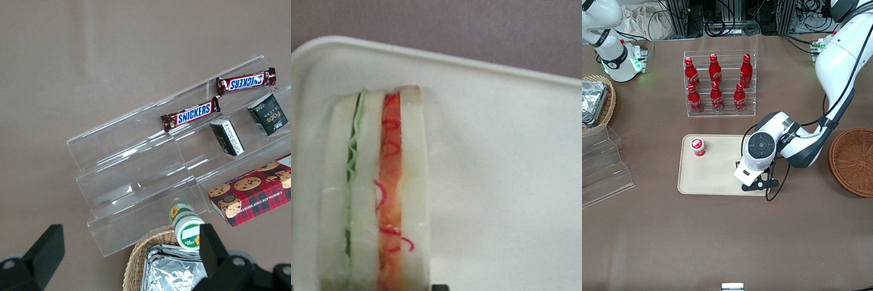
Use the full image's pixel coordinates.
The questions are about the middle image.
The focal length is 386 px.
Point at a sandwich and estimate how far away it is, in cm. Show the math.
Position in the image: (373, 234)
Endpoints: (319, 233), (429, 233)
Span in the image = 429 - 319 = 110 px
Actual span ≈ 4.6 cm
Depth = focal length · actual span / span in the image = 386 · 4.6 / 110 = 16.1 cm
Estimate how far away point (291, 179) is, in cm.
23.2
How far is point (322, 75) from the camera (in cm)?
21.6
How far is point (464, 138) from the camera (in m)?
0.225
